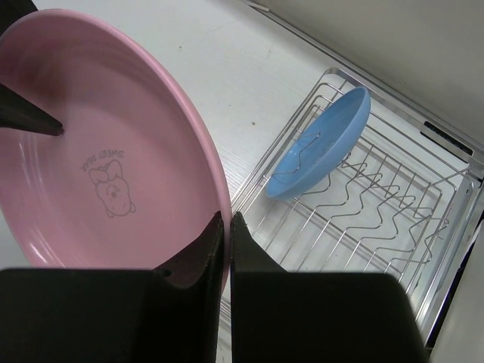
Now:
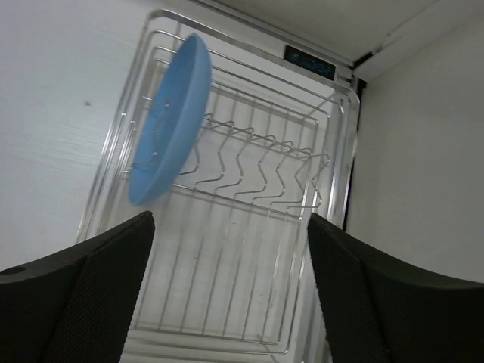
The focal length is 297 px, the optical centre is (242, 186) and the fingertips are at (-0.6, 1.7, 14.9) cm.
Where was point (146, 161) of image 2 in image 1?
[288, 172]
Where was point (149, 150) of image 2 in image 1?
[292, 165]
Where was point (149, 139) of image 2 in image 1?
[294, 158]
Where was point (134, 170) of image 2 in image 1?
[272, 179]
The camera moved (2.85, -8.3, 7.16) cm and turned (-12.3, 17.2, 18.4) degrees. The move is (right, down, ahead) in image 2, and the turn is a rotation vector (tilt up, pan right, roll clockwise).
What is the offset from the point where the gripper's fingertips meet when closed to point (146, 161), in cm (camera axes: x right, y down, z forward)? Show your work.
In image 1: (288, 172)
Lens distortion: small
Corrected for the turn = (288, 172) rotated by (12.3, -17.2, -18.4) degrees = (182, 107)
Shift in y = 107 − 161 = -54 px
Pixels from centre = 107 − 186 = -79 px
Depth = (focal length × move down − pixels from centre × move ahead) / shift = (297 × (-8.3) − (-79) × 7.16) / (-54) = (-2465.1 − (-565.64)) / (-54) = -1899.46 / (-54) = 35.2 cm
Right of the camera = (x − centre x) × depth / focal length = (146 − 242) × 35.2 / 297 = -11.4 cm
Down from the camera = (y − centre y) × depth / focal length = (161 − 186) × 35.2 / 297 = -3.0 cm
Offset = (right, down, depth) − fingertips = (-11.4, -3.0, 35.2) − (-0.6, 1.7, 14.9) = (-10.8, -4.7, 20.3) cm
Between the fingers? no
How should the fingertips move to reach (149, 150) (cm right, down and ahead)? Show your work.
In image 1: (292, 165)
Lens distortion: small
Corrected for the turn = (292, 165) rotated by (12.3, -17.2, -18.4) degrees = (183, 99)
Shift in y = 99 − 150 = -51 px
Pixels from centre = 99 − 186 = -87 px
Depth = (focal length × move down − pixels from centre × move ahead) / shift = (297 × (-8.3) − (-87) × 7.16) / (-51) = (-2465.1 − (-622.92)) / (-51) = -1842.18 / (-51) = 36.1 cm
Right of the camera = (x − centre x) × depth / focal length = (149 − 242) × 36.1 / 297 = -11.3 cm
Down from the camera = (y − centre y) × depth / focal length = (150 − 186) × 36.1 / 297 = -4.4 cm
Offset = (right, down, depth) − fingertips = (-11.3, -4.4, 36.1) − (-0.6, 1.7, 14.9) = (-10.7, -6.1, 21.2) cm
Between the fingers? no
